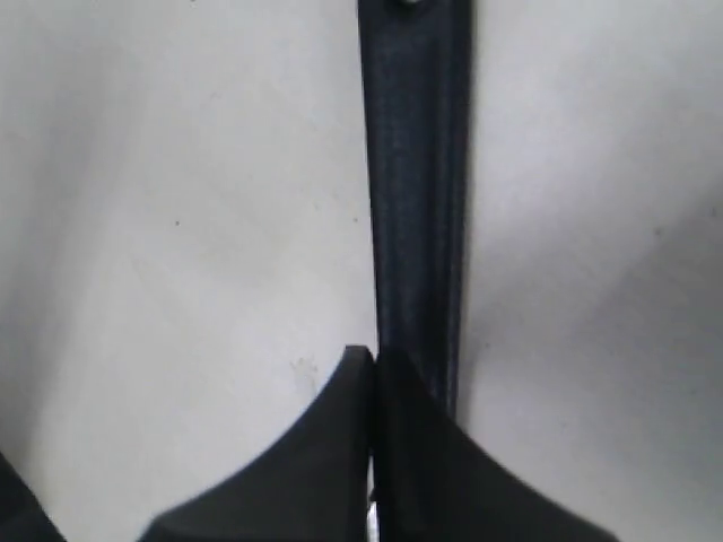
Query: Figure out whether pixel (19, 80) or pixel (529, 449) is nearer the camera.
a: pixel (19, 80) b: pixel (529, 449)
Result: b
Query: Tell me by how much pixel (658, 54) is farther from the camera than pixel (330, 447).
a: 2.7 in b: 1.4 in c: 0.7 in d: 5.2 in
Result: b
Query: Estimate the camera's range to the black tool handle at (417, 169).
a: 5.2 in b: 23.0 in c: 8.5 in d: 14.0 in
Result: a
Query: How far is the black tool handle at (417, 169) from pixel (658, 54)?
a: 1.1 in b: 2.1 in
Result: b
